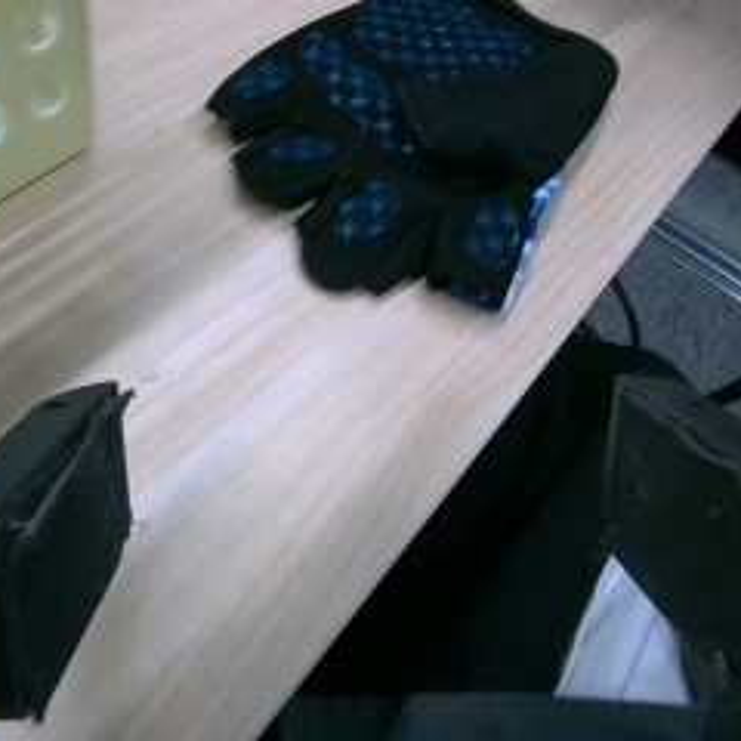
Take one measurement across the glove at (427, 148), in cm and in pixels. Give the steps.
Actual size ≈ 8.4 cm
Opposite edges: (248, 63), (546, 205)
Size in pixels = √((546 - 248)² + (205 - 63)²) = 330 px
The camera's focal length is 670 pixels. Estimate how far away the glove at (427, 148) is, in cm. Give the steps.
Depth = focal length · actual size / size in pixels = 670 · 8.4 / 330 = 17.1 cm
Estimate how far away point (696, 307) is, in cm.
108.9
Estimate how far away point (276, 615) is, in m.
0.113
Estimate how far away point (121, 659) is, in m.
0.105
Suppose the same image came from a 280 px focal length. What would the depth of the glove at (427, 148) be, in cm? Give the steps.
Depth = focal length · actual size / size in pixels = 280 · 8.4 / 330 = 7.1 cm
